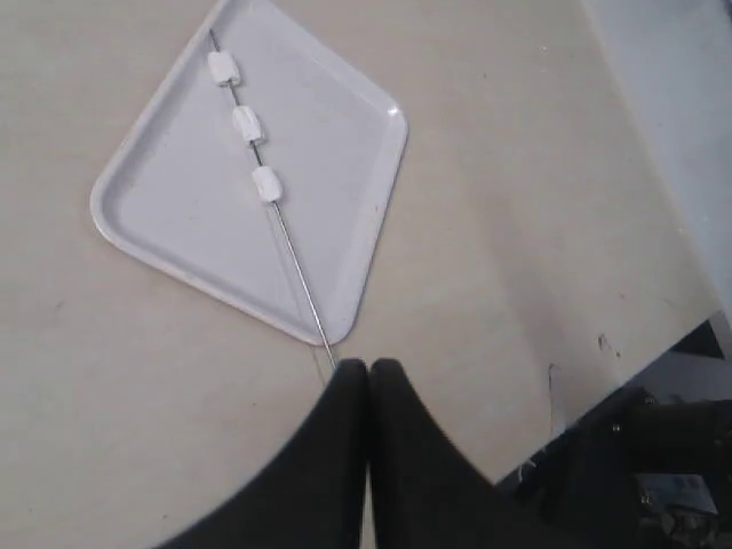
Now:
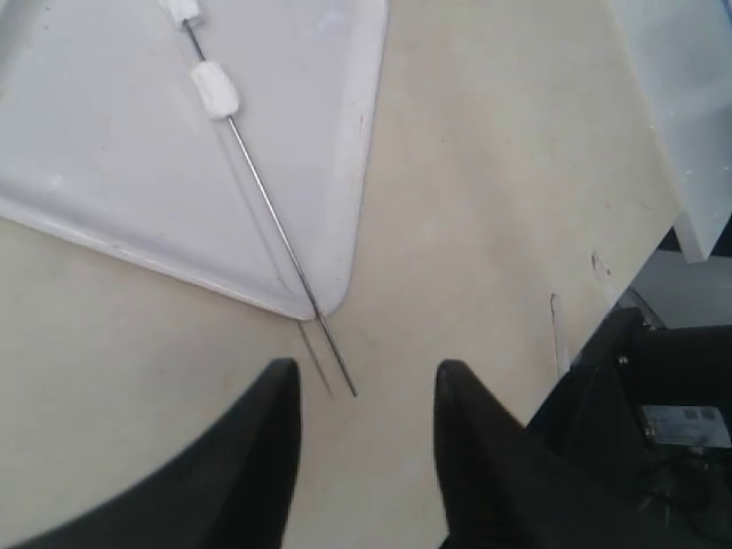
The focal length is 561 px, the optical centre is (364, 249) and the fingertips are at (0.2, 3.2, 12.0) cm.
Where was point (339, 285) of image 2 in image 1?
[344, 324]
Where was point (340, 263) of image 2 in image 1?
[347, 308]
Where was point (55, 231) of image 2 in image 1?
[156, 265]
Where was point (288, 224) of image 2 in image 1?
[309, 276]
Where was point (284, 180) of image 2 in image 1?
[311, 245]
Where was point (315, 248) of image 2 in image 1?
[329, 295]
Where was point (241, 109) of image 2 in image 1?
[284, 197]
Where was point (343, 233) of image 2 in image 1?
[352, 287]
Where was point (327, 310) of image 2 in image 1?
[332, 341]
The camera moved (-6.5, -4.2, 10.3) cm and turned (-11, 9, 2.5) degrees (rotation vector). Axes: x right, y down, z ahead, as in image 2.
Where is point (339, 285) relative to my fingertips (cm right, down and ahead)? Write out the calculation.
In image 1: (344, 324)
Lens distortion: small
With the camera's turn undone = (344, 324) rotated by (11, -9, -2.5) degrees = (256, 219)
Parallax in x = 256 − 339 = -83 px
Pixels from centre = 256 − 364 = -108 px
Depth = (focal length × move right − pixels from centre × move ahead) ÷ parallax = (561 × (-6.5) − (-108) × 10.3) ÷ (-83) = (-3646.5 − (-1112.4)) ÷ (-83) = -2534.1 ÷ (-83) = 30.5 cm
Right of the camera = (x − centre x) × depth ÷ focal length = (339 − 364) × 30.5 ÷ 561 = -1.4 cm
Down from the camera = (y − centre y) × depth ÷ focal length = (285 − 249) × 30.5 ÷ 561 = 2.0 cm
Offset = (right, down, depth) − fingertips = (-1.4, 2.0, 30.5) − (0.2, 3.2, 12.0) = (-1.6, -1.2, 18.5) cm
Is that point where the fingertips would close? no
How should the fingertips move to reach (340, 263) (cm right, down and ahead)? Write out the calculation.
In image 1: (347, 308)
Lens distortion: small
With the camera's turn undone = (347, 308) rotated by (11, -9, -2.5) degrees = (258, 203)
Parallax in x = 258 − 340 = -82 px
Pixels from centre = 258 − 364 = -106 px
Depth = (focal length × move right − pixels from centre × move ahead) ÷ parallax = (561 × (-6.5) − (-106) × 10.3) ÷ (-82) = (-3646.5 − (-1091.8)) ÷ (-82) = -2554.7 ÷ (-82) = 31.2 cm
Right of the camera = (x − centre x) × depth ÷ focal length = (340 − 364) × 31.2 ÷ 561 = -1.3 cm
Down from the camera = (y − centre y) × depth ÷ focal length = (263 − 249) × 31.2 ÷ 561 = 0.8 cm
Offset = (right, down, depth) − fingertips = (-1.3, 0.8, 31.2) − (0.2, 3.2, 12.0) = (-1.5, -2.4, 19.2) cm
Is that point where the fingertips would close? no
